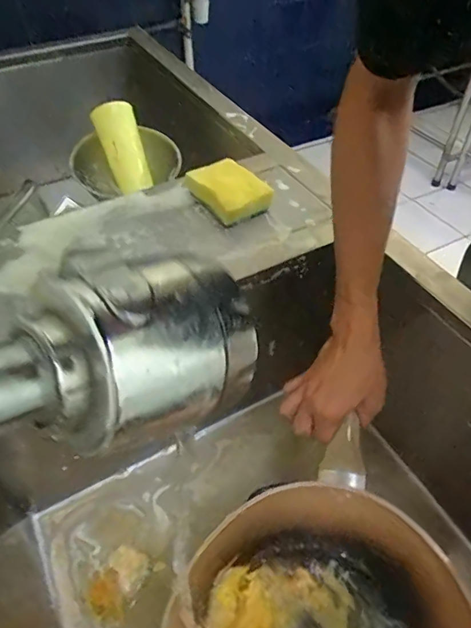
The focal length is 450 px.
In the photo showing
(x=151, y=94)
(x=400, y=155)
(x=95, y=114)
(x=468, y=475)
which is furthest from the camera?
(x=151, y=94)

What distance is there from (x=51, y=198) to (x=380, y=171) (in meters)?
1.020

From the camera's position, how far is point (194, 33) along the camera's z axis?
1.879 m

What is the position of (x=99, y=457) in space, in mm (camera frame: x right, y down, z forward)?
(-191, 201, 630)

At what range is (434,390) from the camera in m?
0.722

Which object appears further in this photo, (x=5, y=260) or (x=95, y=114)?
(x=95, y=114)

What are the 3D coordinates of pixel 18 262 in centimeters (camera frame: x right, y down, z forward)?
(-25.7, -6.1, 53.3)

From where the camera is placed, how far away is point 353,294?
48.1 centimetres

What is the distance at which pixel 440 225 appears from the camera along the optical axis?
1.807 meters

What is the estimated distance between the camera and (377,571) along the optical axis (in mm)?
508

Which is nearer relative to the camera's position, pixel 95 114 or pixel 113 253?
pixel 113 253

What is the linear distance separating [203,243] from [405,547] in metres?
0.423

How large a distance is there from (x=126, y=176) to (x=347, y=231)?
50.6 cm

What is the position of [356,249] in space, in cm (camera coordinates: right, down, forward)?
(13.0, -6.9, 48.3)

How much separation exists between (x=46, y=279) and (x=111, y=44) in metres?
0.998

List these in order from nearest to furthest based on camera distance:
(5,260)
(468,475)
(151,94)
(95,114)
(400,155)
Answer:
(400,155), (5,260), (468,475), (95,114), (151,94)

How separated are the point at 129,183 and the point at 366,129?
512 millimetres

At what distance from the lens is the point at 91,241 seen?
544 millimetres

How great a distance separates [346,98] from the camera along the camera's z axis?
465 mm

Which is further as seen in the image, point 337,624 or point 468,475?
point 468,475

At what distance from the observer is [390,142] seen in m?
0.459

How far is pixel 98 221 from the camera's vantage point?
1.871ft

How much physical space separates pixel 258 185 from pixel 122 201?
184 mm
